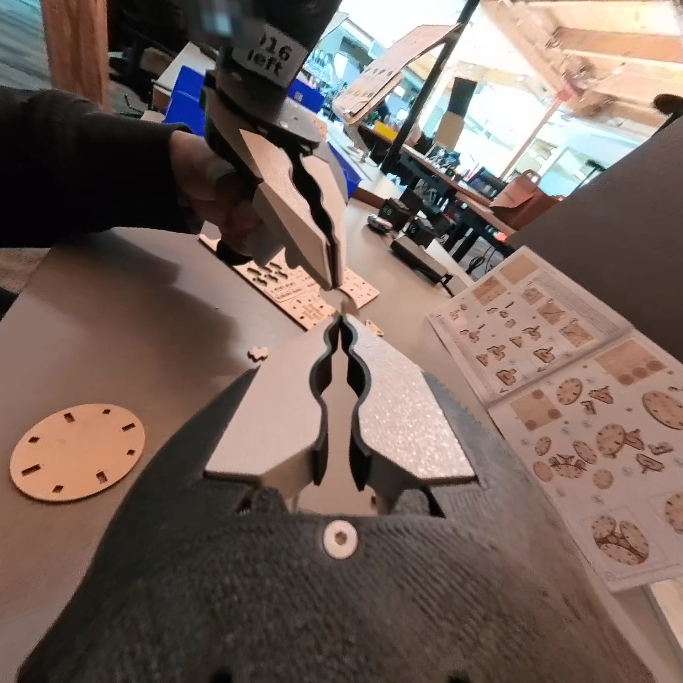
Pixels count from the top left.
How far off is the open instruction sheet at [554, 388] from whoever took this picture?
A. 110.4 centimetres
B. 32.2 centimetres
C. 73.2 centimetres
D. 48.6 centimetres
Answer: B
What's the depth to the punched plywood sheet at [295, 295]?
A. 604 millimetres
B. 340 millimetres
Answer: B
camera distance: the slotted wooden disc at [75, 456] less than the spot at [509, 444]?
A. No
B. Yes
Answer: B
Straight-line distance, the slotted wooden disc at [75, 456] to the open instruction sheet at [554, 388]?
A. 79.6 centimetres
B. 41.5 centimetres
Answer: B
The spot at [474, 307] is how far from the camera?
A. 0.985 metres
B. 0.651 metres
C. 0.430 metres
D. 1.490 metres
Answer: C
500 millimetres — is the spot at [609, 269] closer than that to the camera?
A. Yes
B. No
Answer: A
